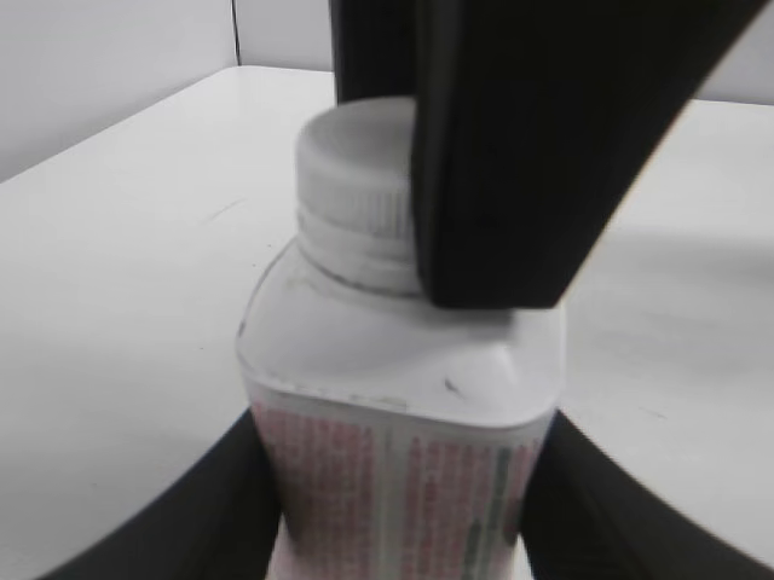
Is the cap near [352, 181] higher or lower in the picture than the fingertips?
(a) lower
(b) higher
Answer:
(b)
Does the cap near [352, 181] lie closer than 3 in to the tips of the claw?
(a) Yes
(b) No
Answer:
(a)
